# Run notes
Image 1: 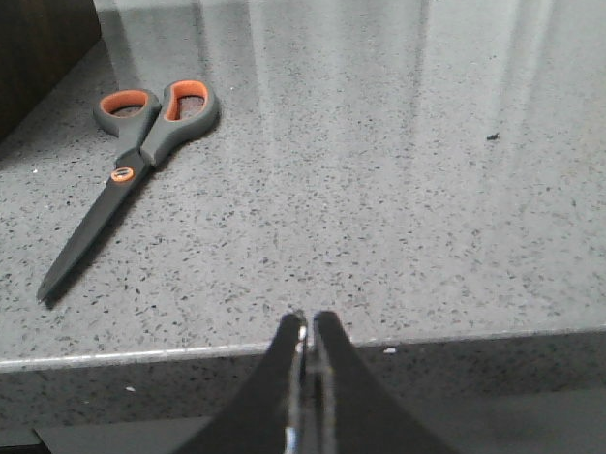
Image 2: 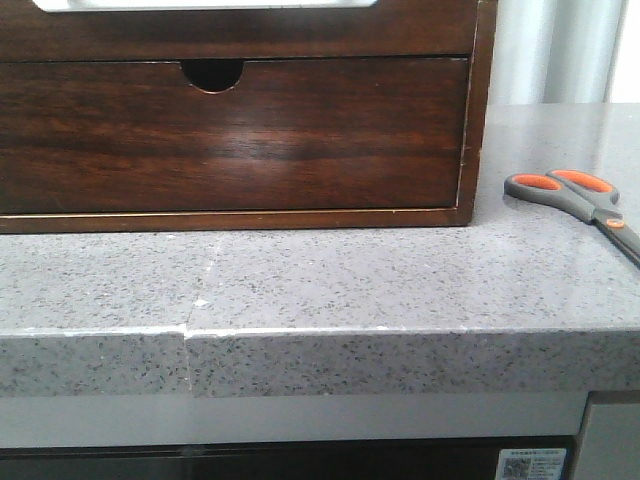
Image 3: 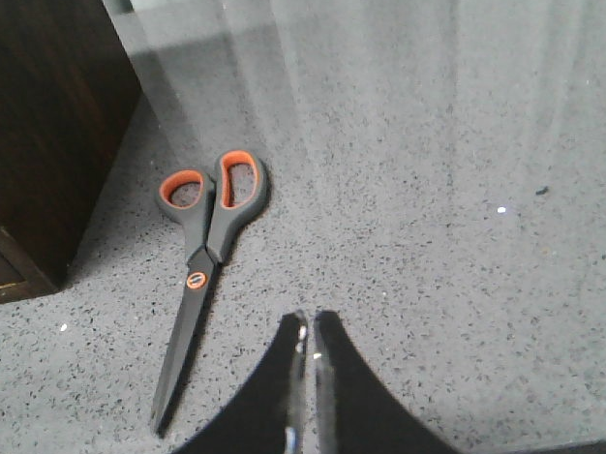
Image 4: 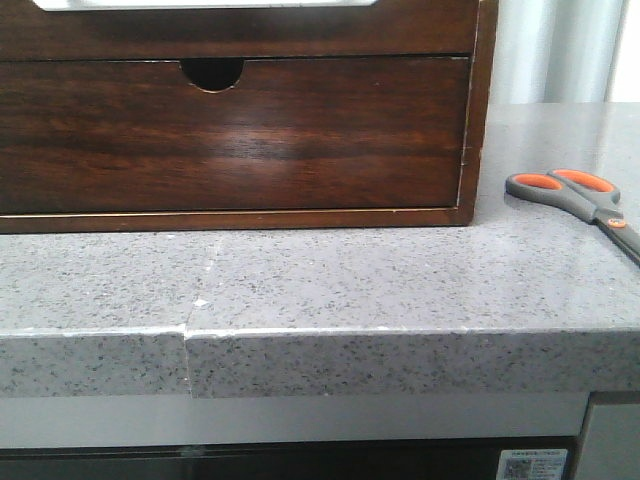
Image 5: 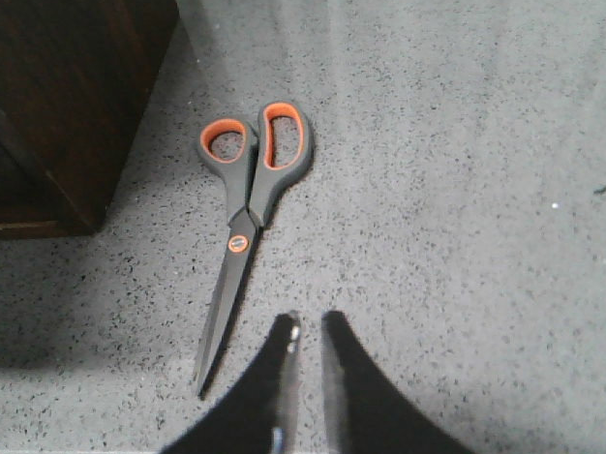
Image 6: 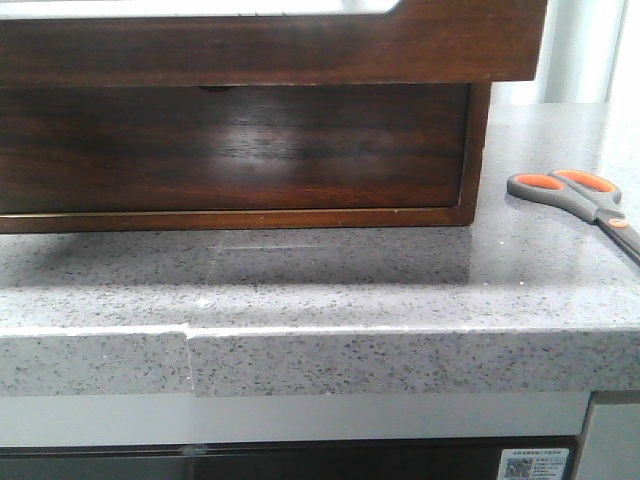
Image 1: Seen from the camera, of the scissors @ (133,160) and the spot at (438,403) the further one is the scissors @ (133,160).
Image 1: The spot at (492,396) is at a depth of 17.4 centimetres.
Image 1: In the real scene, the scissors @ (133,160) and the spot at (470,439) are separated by 20.6 centimetres, point to point.
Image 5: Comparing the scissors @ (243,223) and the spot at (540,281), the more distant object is the scissors @ (243,223).
